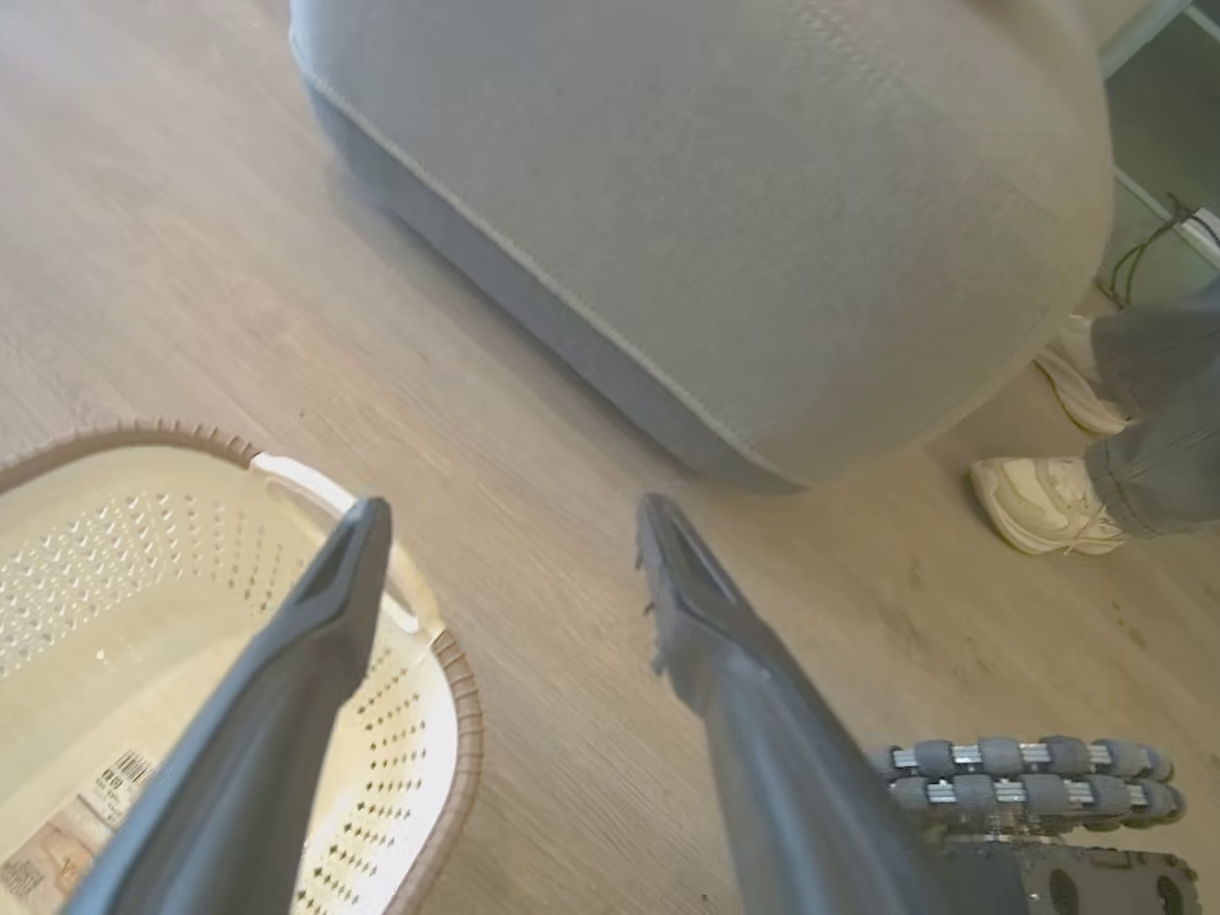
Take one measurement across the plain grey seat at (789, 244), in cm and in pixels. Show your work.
Actual size ≈ 45.3 cm
Opposite edges: (433, 244), (1101, 244)
Size in pixels = 1101 - 433 = 668 px
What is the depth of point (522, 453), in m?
0.53
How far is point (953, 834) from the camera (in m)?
0.36
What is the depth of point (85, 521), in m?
0.29
